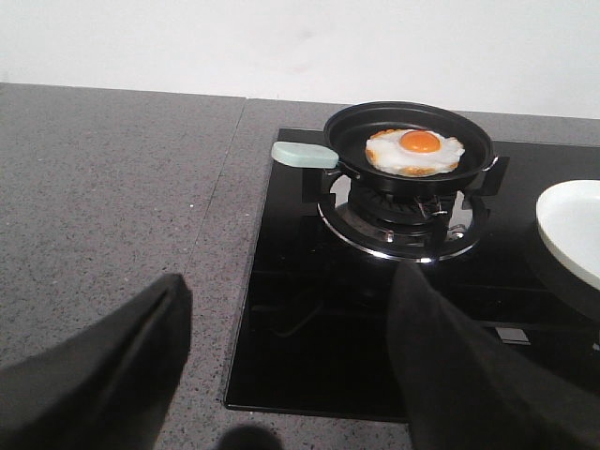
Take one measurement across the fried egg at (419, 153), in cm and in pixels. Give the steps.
Actual span ~ 9.7 cm
Endpoints: (366, 153), (462, 153)
Apparent span = 462 - 366 = 96 px
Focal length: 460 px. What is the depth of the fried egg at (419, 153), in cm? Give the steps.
Distance = focal length * actual span / apparent span = 460 * 9.7 / 96 = 46.5 cm
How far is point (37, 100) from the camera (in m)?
0.693
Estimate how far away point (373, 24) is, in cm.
65.3
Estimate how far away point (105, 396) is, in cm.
7.5
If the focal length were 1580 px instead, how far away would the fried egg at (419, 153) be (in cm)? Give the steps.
Distance = focal length * actual span / apparent span = 1580 * 9.7 / 96 = 159.6 cm
